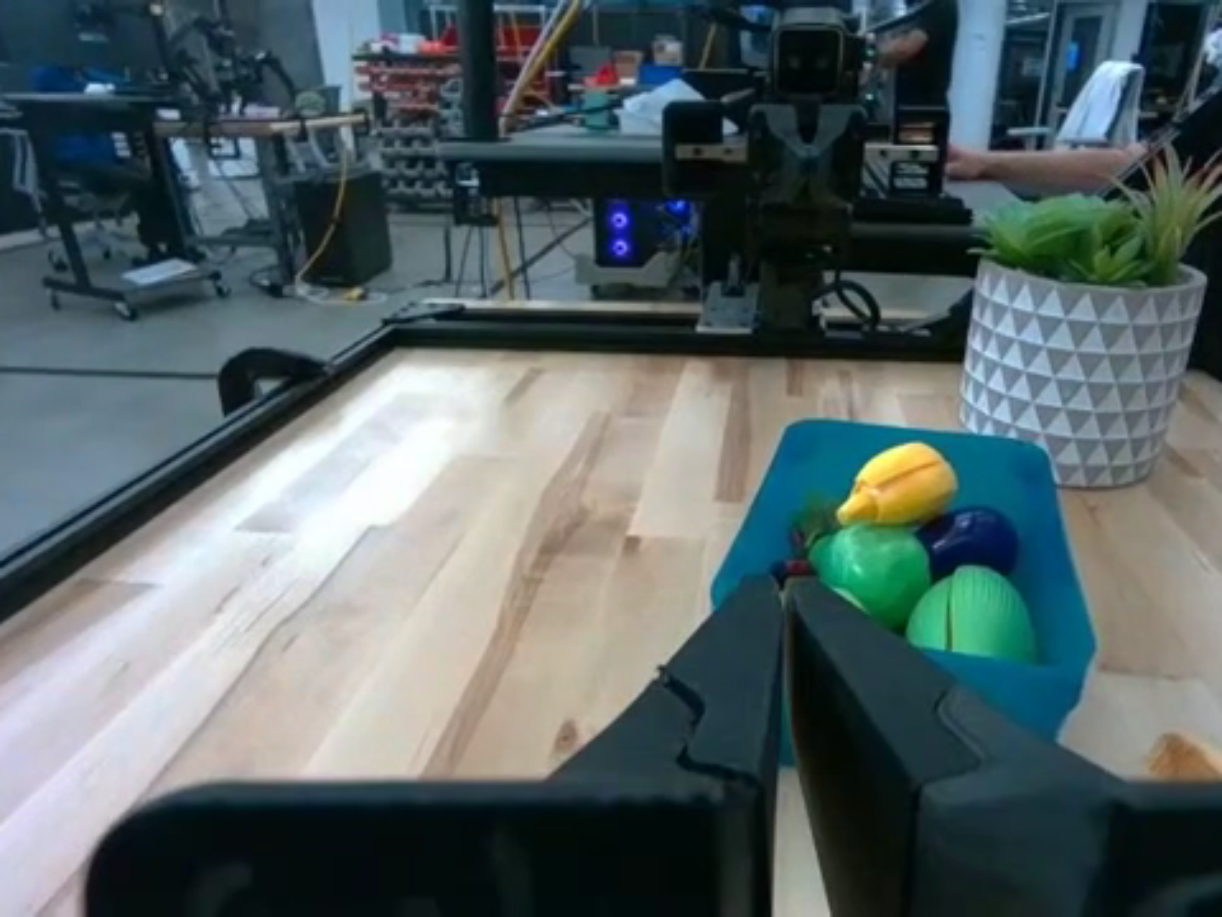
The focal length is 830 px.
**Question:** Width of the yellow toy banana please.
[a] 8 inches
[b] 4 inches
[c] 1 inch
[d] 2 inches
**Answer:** d

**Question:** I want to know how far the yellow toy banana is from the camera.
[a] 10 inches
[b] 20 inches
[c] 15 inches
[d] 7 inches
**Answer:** c

